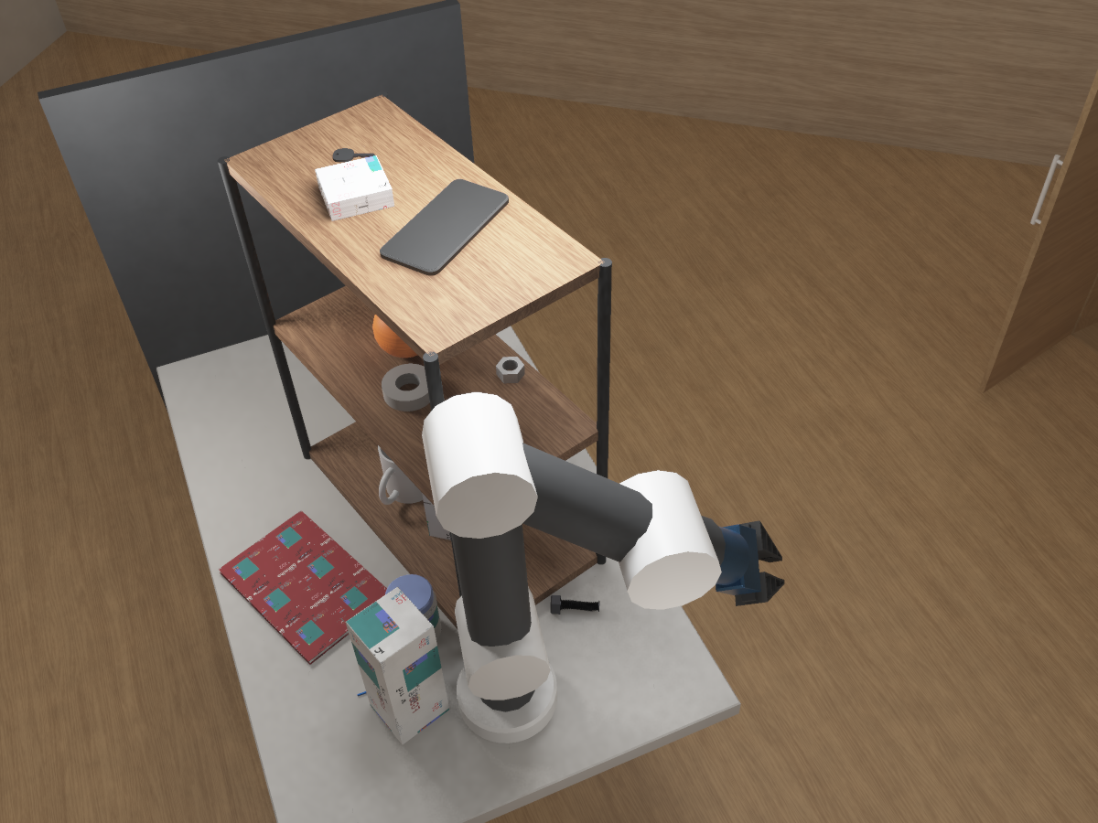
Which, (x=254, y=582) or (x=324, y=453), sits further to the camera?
(x=324, y=453)

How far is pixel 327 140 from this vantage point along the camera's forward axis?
135.0cm

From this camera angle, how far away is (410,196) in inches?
49.87

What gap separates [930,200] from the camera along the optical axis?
10.582 ft

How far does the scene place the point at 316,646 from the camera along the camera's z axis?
148.1 cm

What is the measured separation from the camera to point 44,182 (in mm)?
3410

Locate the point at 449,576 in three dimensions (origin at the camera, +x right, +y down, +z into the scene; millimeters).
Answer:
(-139, 232, 1544)

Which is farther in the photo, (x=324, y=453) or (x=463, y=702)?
(x=324, y=453)

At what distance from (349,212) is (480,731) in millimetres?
655

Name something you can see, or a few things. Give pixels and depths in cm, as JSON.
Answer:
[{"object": "nut", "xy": [510, 365], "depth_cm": 144.1}, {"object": "box", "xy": [354, 187], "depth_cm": 123.7}]

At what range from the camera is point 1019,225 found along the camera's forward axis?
3.135 m

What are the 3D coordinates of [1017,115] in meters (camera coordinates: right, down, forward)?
(1.377, -0.871, 3.237)

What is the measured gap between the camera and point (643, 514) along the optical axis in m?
1.104

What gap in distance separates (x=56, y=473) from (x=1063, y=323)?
2.475 meters

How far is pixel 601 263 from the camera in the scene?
1.175m

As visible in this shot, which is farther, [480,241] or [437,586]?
[437,586]

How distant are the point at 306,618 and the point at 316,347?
372mm

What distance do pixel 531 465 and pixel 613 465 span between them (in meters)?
1.508
